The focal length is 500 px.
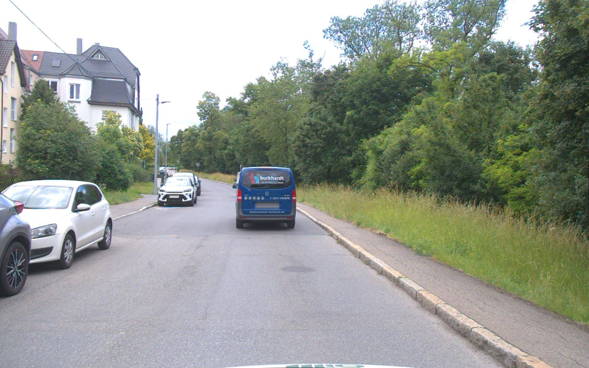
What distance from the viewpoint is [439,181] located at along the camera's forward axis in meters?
18.4

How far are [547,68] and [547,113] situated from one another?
1.18 metres

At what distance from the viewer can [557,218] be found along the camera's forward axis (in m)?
9.39

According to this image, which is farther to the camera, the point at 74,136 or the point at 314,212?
the point at 74,136

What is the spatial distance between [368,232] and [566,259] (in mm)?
6131

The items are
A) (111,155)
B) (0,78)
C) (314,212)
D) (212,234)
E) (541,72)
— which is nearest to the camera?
(541,72)

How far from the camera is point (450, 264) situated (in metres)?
9.28

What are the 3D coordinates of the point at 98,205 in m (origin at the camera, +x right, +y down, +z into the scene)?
(-4.14, 0.49, 10.19)

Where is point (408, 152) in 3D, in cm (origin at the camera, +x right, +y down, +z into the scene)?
(478, -119, 2164)

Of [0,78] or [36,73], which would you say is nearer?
[0,78]

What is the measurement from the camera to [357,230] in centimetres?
1420

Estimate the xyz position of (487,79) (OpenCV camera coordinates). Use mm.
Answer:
(7472, -3825, 19631)

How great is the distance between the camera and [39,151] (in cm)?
2454

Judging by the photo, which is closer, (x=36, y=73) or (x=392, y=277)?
(x=392, y=277)

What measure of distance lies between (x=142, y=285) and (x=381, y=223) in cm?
1080

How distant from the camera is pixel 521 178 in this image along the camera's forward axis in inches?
603

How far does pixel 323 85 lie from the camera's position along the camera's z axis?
4327 centimetres

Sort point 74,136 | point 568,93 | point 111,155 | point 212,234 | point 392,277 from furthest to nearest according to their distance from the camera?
point 111,155, point 74,136, point 212,234, point 568,93, point 392,277

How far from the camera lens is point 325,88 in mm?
42971

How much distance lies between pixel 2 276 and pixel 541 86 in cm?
1141

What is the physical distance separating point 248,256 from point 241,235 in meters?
3.53

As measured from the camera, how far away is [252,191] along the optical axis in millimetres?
14390

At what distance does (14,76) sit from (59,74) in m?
13.2
